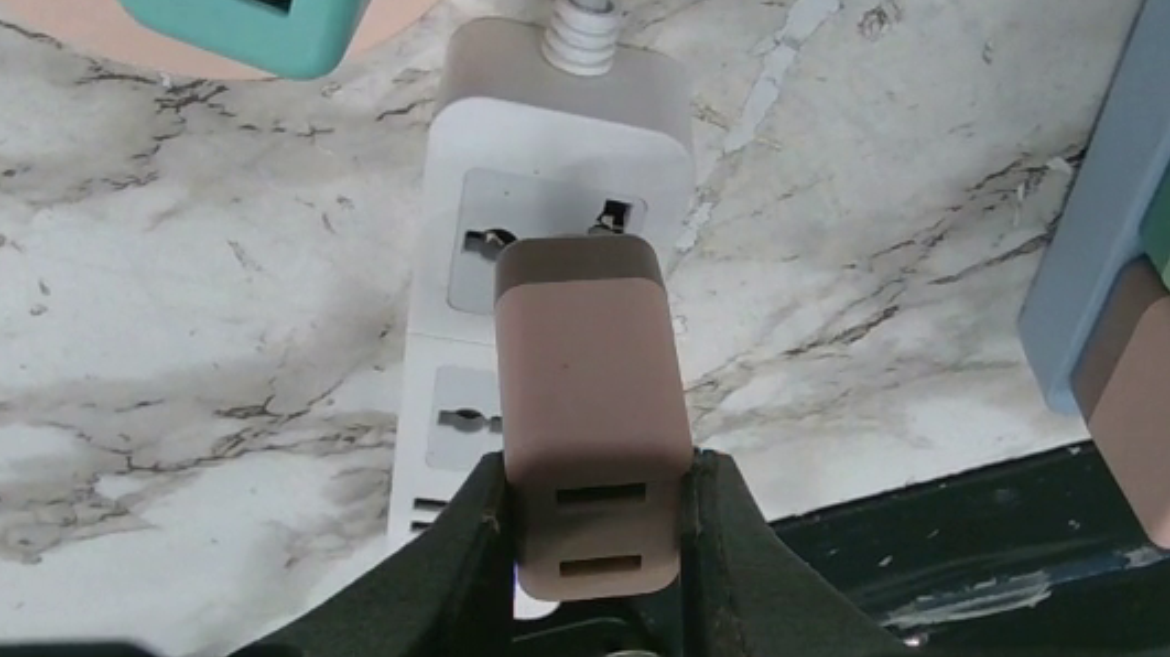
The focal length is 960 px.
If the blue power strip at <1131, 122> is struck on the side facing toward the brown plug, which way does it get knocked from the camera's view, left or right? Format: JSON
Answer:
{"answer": "right"}
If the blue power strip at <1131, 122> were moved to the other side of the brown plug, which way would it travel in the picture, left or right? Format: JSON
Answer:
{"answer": "left"}
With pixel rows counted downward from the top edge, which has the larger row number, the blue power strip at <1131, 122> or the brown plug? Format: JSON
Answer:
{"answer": "the brown plug"}
